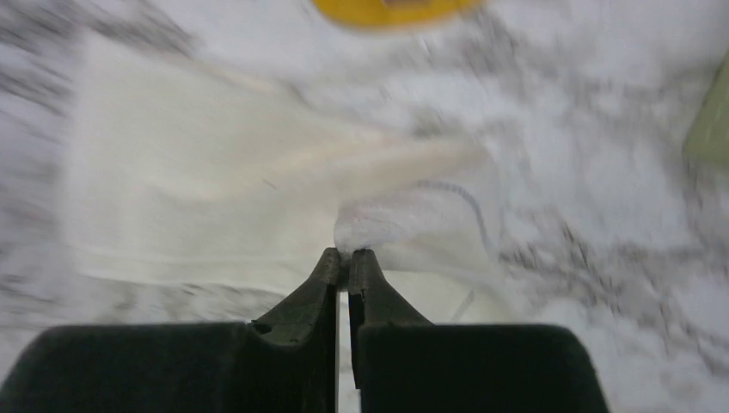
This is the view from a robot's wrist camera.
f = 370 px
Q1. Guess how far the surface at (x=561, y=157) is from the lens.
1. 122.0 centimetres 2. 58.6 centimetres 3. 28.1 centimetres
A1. 3

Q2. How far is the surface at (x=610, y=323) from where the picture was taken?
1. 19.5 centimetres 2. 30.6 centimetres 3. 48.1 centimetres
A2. 2

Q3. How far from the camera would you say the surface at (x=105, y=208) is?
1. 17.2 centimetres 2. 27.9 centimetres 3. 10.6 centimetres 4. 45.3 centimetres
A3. 2

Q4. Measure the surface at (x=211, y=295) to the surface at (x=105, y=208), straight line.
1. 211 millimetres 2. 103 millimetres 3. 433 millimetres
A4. 2

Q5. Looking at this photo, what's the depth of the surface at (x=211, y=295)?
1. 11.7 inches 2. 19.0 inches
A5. 1

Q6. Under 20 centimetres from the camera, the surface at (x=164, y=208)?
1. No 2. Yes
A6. 1

